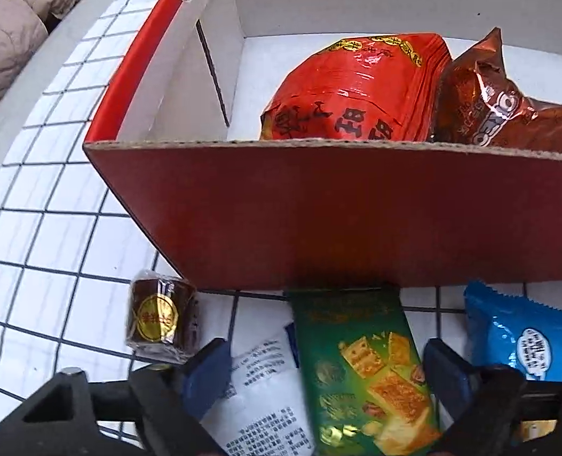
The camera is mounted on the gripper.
Please estimate how far the surface at 70,84 lies from the orange-red located at 358,93.
(A) 56.0 cm
(B) 26.6 cm
(C) 12.6 cm
(B)
If I'm looking through this camera, how far away is the surface at 70,274?
(A) 12.4 cm
(B) 7.6 cm
(C) 20.3 cm
(D) 4.7 cm
(C)
Let me know whether the surface at 544,15 is farther from the camera than 10 cm.
(A) Yes
(B) No
(A)
For the surface at 53,285 and the orange-red located at 358,93, which is farther from the camera?
(A) the surface at 53,285
(B) the orange-red located at 358,93
(A)
Depth reading at the surface at 381,408?
(A) 12.7 cm
(B) 74.4 cm
(C) 41.3 cm
(D) 22.9 cm
(A)
the depth at the surface at 418,155?
(A) 4.6 cm
(B) 15.8 cm
(C) 8.5 cm
(C)
What's the camera depth reading for the surface at 9,161?
(A) 6.6 cm
(B) 10.4 cm
(C) 25.7 cm
(D) 16.4 cm
(C)
